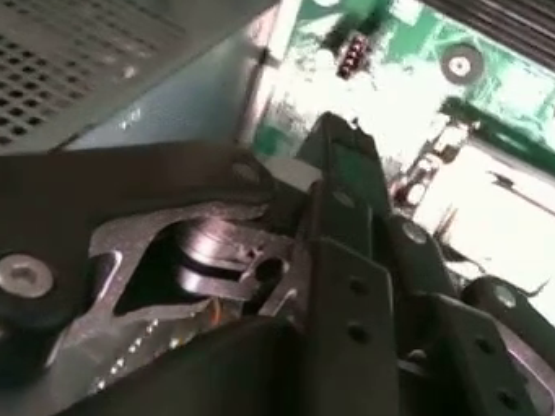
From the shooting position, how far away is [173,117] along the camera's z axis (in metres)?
0.172

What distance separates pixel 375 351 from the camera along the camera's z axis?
3.17 inches

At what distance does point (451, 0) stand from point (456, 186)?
0.056m

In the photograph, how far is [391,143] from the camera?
199mm

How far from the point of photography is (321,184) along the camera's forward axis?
123 millimetres

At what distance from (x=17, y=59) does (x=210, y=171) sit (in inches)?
2.56

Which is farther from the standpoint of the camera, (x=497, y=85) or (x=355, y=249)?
(x=497, y=85)

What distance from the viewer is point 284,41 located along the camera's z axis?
0.676 ft

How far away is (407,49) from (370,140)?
0.041 meters

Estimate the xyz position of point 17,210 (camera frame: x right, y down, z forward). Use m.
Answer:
(-0.033, 0.000, 0.082)

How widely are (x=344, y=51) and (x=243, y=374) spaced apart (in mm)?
121

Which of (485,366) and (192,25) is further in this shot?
(192,25)

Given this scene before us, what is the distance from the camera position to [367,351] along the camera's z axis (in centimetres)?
8.0

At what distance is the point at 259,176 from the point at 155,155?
0.064 feet

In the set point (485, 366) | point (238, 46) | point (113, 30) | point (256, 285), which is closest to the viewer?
point (485, 366)

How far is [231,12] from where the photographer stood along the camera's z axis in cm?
18.4

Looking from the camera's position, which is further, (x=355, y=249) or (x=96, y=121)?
(x=96, y=121)

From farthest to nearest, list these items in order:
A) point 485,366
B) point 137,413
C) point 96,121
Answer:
point 96,121, point 485,366, point 137,413

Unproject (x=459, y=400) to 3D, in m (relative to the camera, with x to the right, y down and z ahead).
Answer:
(0.024, 0.025, 0.084)

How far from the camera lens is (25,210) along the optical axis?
83 millimetres

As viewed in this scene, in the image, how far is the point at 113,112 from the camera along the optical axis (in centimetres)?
14.1

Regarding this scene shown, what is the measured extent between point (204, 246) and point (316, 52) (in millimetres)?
101

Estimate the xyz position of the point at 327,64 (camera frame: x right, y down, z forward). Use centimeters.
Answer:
(1.5, -4.3, 19.0)
